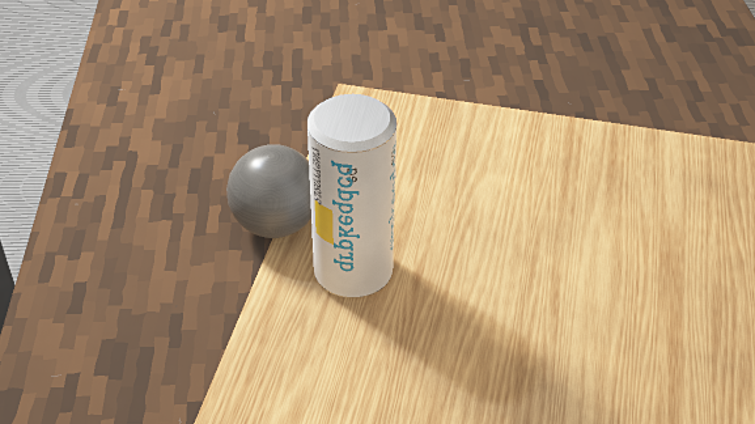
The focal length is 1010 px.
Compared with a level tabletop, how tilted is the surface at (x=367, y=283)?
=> 90°
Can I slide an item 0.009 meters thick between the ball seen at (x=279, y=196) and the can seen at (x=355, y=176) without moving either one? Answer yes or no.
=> Yes
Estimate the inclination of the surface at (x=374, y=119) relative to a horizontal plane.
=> 0°
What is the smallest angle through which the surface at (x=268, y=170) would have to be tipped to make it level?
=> 22°
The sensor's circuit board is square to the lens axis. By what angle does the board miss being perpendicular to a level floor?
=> 44°
